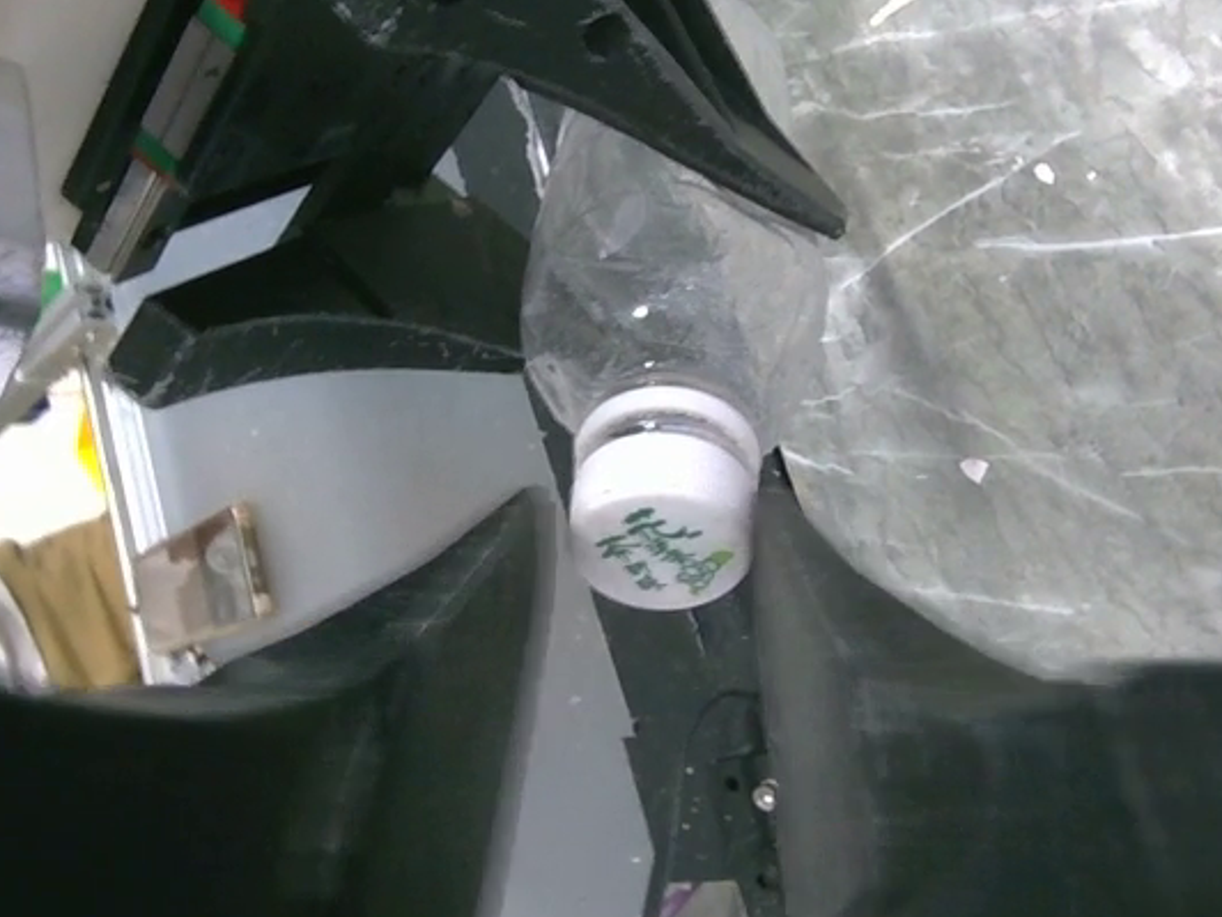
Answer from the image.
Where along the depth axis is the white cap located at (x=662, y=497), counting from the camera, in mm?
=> 131
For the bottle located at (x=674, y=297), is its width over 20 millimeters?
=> Yep
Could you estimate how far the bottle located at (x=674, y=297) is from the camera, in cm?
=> 15.7
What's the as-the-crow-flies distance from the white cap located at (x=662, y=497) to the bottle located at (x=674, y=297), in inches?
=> 1.6
